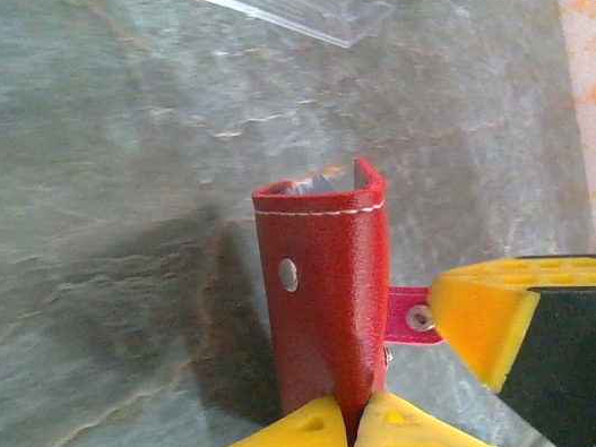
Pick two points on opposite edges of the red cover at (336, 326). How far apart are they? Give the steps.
Real size ≈ 4.1 cm
Opposite edges: (319, 193), (350, 435)
Apparent size = √((350 - 319)² + (435 - 193)²) = 244 px
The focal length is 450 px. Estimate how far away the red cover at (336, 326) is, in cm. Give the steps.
Distance from the camera = focal length · real size / apparent size = 450 · 4.1 / 244 = 7.6 cm
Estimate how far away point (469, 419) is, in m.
0.28
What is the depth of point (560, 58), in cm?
58.7
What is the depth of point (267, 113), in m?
0.18
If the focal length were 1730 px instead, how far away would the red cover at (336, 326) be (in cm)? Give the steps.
Distance from the camera = focal length · real size / apparent size = 1730 · 4.1 / 244 = 29.1 cm
